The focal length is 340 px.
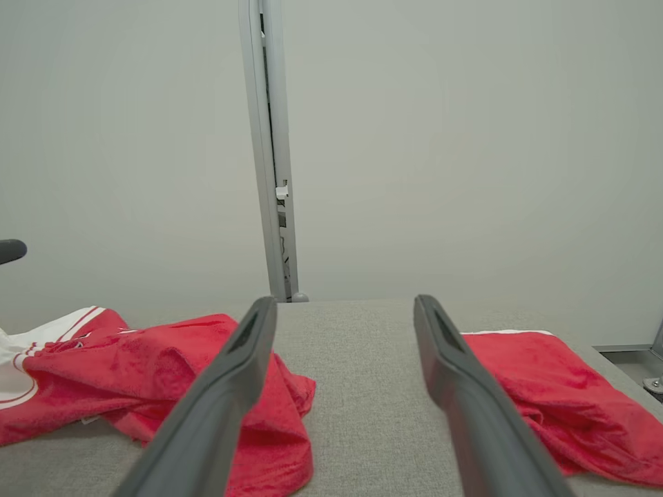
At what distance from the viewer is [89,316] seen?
1.299ft

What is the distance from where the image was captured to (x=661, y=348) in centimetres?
83.0

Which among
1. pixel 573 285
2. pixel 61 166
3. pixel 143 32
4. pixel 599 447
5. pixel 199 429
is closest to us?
pixel 199 429

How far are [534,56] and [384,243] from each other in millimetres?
458

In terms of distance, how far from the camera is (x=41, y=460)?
241mm

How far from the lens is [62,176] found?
67.7 centimetres

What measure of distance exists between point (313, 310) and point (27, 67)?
0.690m

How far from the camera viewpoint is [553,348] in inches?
12.88

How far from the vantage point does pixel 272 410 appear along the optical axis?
0.745 ft

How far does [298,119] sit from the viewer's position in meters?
0.663

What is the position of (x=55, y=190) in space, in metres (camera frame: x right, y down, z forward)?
(-0.554, -0.116, 0.686)

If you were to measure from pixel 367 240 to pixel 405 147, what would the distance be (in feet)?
0.685

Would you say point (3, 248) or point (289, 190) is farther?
point (289, 190)

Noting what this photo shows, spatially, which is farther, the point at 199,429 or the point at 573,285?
the point at 573,285

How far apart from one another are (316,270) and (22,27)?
0.708 metres

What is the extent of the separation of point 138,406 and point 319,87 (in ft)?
1.930

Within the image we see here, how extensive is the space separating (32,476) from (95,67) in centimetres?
66.0

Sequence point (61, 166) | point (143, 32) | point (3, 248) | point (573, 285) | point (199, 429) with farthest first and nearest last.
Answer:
point (573, 285)
point (61, 166)
point (143, 32)
point (3, 248)
point (199, 429)

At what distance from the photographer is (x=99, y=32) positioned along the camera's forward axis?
1.959ft

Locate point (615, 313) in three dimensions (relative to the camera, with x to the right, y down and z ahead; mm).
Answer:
(707, 163, 818)

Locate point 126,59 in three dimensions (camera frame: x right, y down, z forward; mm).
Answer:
(-369, -342, 613)

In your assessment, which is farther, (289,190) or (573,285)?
(573,285)

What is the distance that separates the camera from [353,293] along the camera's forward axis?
2.602 ft
